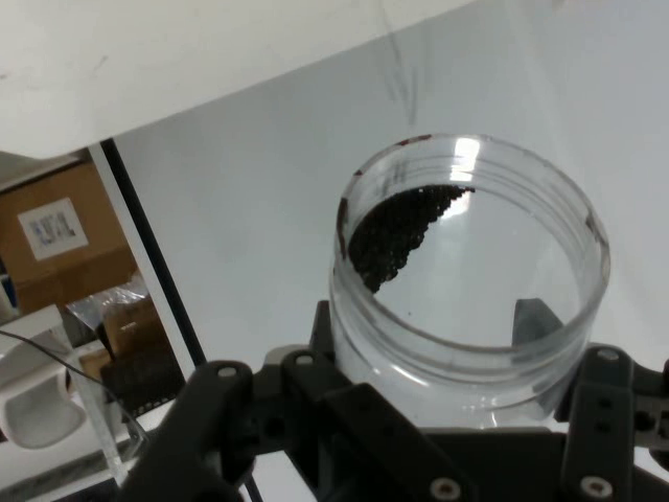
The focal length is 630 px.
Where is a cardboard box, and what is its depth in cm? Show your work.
Pixel: (62, 240)
Endpoints: (38, 180), (82, 297)
Span in the image = √((82 − 38)² + (297 − 180)²) = 125 px
Real span ≈ 22.4 cm
Distance from the camera = focal length × real span / span in the image = 630 × 22.4 / 125 = 112.9 cm
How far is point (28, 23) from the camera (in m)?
0.351
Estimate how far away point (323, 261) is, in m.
1.049
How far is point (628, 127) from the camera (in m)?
0.977
